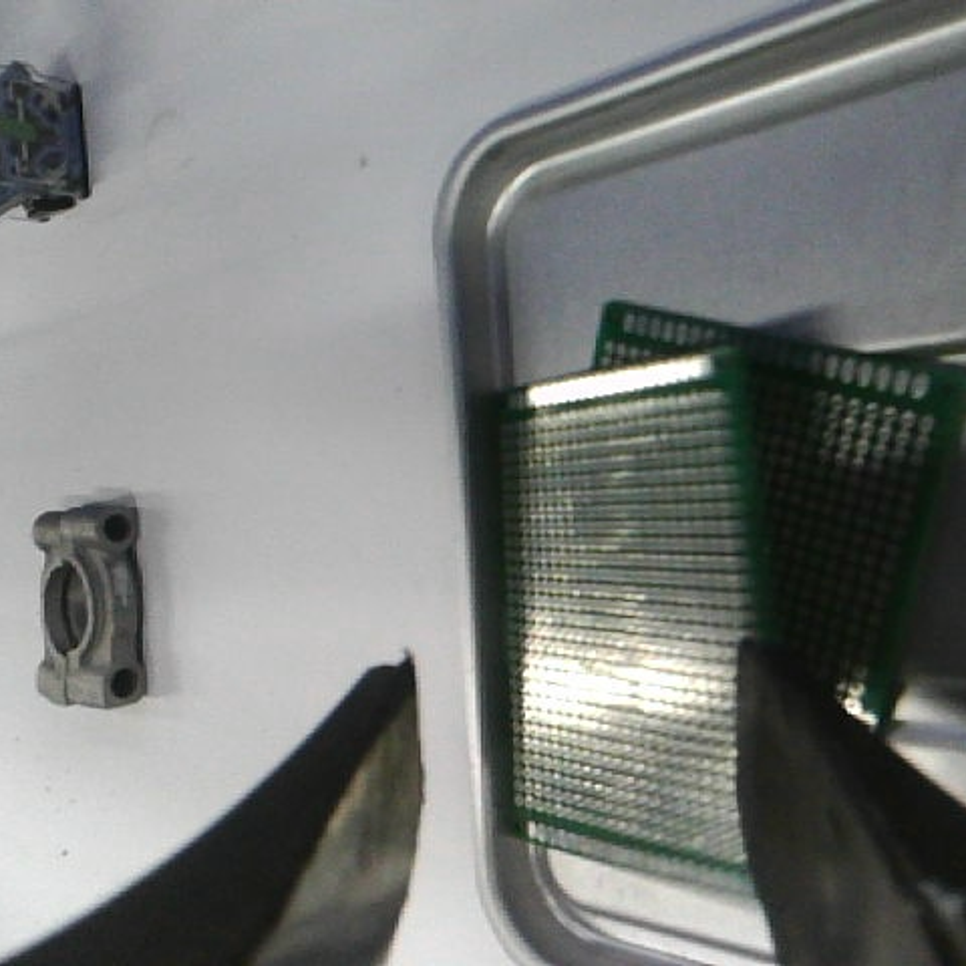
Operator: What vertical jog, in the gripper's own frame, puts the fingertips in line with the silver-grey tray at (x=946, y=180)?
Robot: 5.9 centimetres up
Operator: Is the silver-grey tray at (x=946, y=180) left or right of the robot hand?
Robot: right
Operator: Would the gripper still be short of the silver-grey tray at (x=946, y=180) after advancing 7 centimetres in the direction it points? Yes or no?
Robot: No
